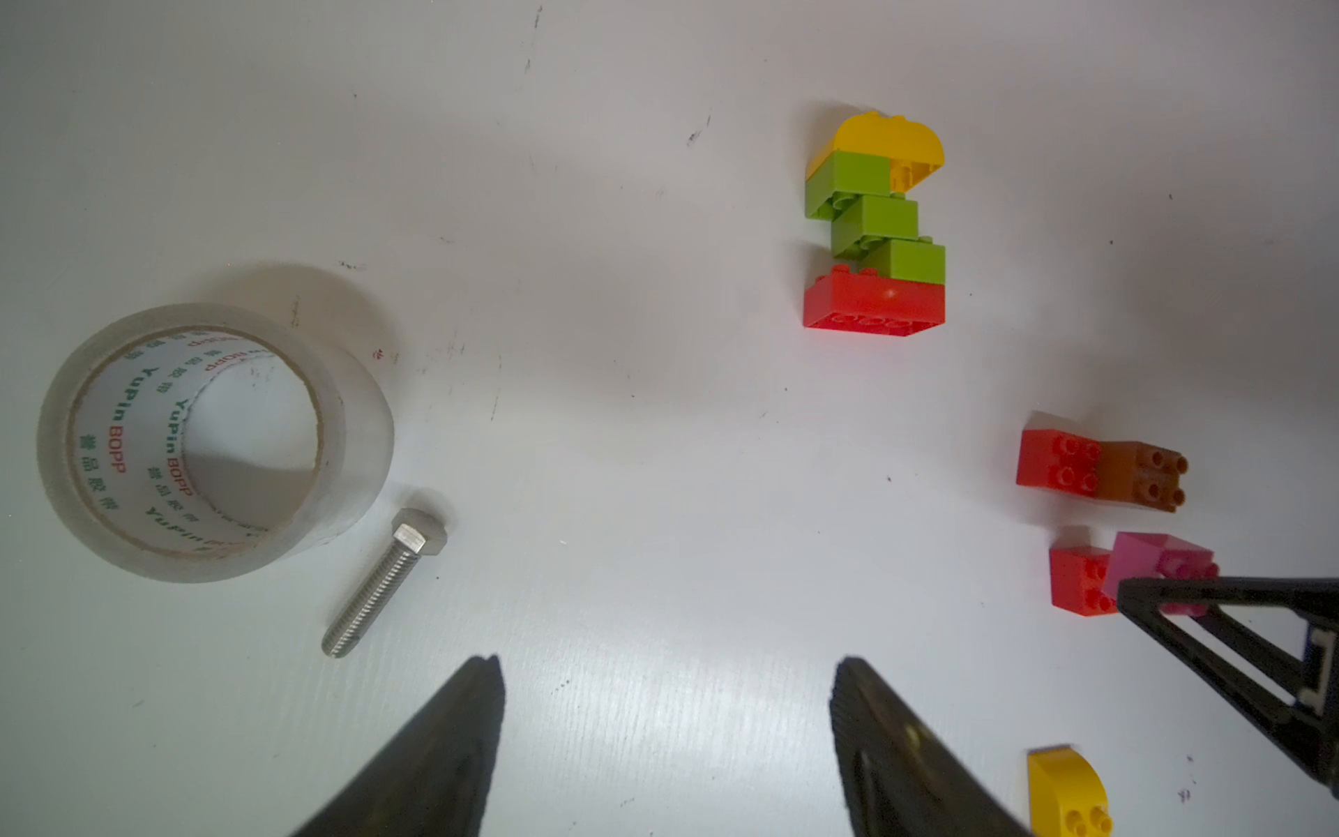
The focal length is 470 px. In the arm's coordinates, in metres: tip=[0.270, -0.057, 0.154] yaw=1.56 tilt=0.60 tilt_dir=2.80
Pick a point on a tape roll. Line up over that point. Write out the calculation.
Tape roll: at (123, 393)
Spot straight below the gripper: (605, 552)
Offset right in the image ≈ -0.184 m
Offset up in the image ≈ 0.067 m
Image right, in the arm's axes = (cos(yaw), sin(yaw)) = (cos(1.56), sin(1.56)) = (0.011, 1.000)
Image up, in the arm's axes = (-sin(yaw), cos(yaw)) = (-1.000, 0.011)
Move = offset right × image right + offset up × image up = -0.184 × (0.011, 1.000) + 0.067 × (-1.000, 0.011) = (-0.069, -0.183) m
New position = tip + move = (0.270, -0.057) + (-0.069, -0.183) = (0.201, -0.240) m
Distance to move = √((-0.069)² + (-0.183)²) = 0.196 m
Lined up before the move (within 0.02 m)? 0.196 ≥ 0.02, so no
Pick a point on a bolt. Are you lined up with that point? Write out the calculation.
Bolt: at (415, 530)
Spot straight below the gripper: (605, 552)
Offset right in the image ≈ -0.083 m
Offset up in the image ≈ 0.015 m
Image right, in the arm's axes = (cos(yaw), sin(yaw)) = (cos(1.56), sin(1.56)) = (0.011, 1.000)
Image up, in the arm's axes = (-sin(yaw), cos(yaw)) = (-1.000, 0.011)
Move = offset right × image right + offset up × image up = -0.083 × (0.011, 1.000) + 0.015 × (-1.000, 0.011) = (-0.016, -0.083) m
New position = tip + move = (0.270, -0.057) + (-0.016, -0.083) = (0.254, -0.140) m
Distance to move = √((-0.016)² + (-0.083)²) = 0.085 m
Lined up (within 0.02 m)? 0.085 ≥ 0.02, so no
